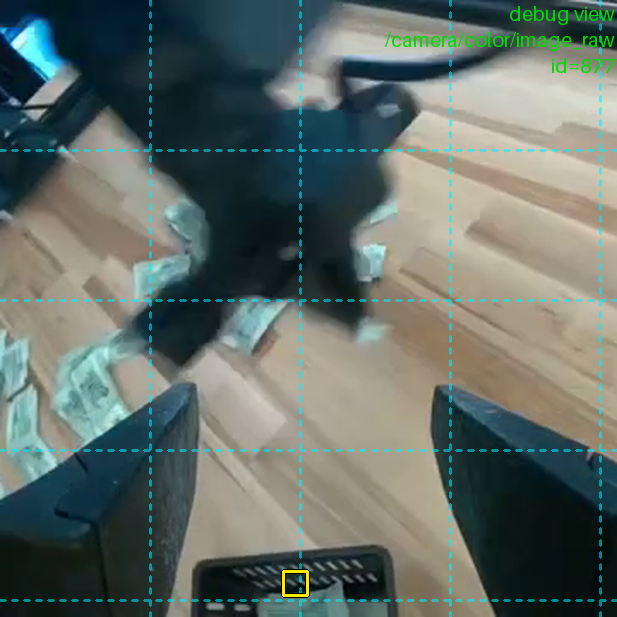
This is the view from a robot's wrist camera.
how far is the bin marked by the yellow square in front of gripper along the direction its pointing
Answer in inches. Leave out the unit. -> 5.6
